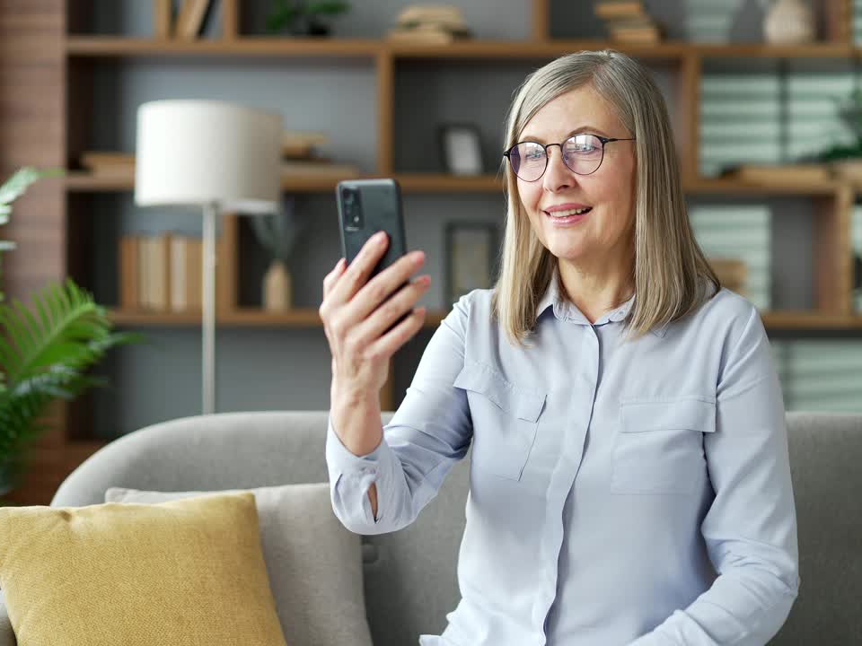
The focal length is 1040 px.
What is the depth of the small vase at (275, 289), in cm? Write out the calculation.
Opposite edges: (277, 259), (277, 312)
Physical size: about 18.2 cm
Size in the image = 312 - 259 = 53 px
Depth = focal length * physical size / size in the image = 1040 * 18.2 / 53 = 357.1 cm
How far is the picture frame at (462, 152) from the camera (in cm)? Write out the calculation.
Opposite edges: (461, 123), (461, 176)
Physical size: about 18.5 cm
Size in the image = 176 - 123 = 53 px
Depth = focal length * physical size / size in the image = 1040 * 18.5 / 53 = 363.0 cm
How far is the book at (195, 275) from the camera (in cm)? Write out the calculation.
Opposite edges: (194, 238), (194, 312)
Physical size: about 25.5 cm
Size in the image = 312 - 238 = 74 px
Depth = focal length * physical size / size in the image = 1040 * 25.5 / 74 = 358.4 cm
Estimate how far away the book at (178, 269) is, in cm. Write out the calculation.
Opposite edges: (178, 236), (178, 311)
Physical size: about 25.9 cm
Size in the image = 311 - 236 = 75 px
Depth = focal length * physical size / size in the image = 1040 * 25.9 / 75 = 359.1 cm
